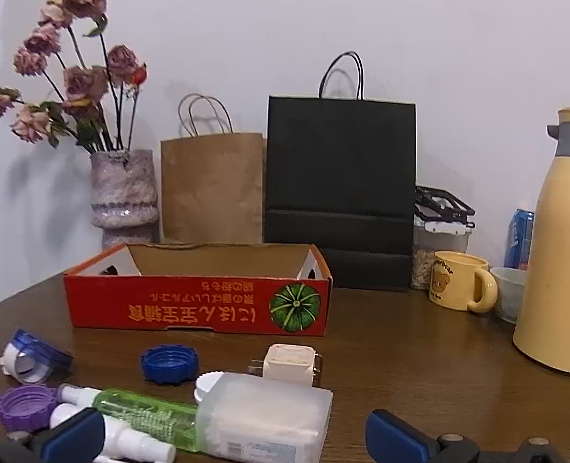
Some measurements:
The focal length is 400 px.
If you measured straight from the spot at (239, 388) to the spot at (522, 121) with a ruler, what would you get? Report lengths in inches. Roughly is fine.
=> Approx. 31in.
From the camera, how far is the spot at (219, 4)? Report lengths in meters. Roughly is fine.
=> Approx. 0.74m.
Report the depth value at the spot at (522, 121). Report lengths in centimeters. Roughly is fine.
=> Approx. 72cm.
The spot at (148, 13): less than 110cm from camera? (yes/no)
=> Yes.
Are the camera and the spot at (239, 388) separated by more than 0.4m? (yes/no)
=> No.
